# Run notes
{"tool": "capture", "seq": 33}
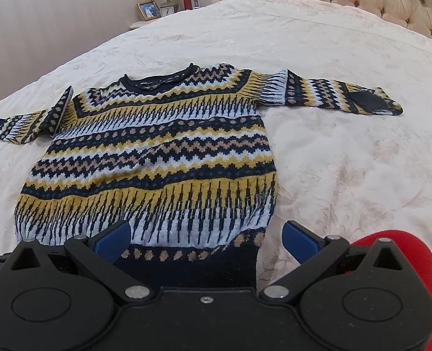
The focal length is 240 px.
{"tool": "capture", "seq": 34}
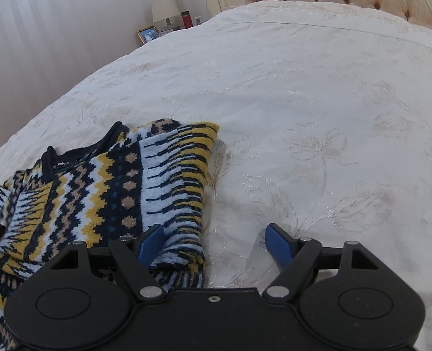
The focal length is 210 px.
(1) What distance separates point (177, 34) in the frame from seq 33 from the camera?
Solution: About 0.715 m.
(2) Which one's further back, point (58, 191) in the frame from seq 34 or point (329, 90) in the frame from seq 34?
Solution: Point (329, 90) in the frame from seq 34.
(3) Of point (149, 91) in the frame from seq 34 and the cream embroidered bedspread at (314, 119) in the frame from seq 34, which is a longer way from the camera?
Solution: Point (149, 91) in the frame from seq 34.
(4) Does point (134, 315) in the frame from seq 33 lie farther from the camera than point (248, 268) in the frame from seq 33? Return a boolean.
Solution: False
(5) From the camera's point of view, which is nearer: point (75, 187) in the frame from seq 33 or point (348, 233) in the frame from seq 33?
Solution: Point (348, 233) in the frame from seq 33.
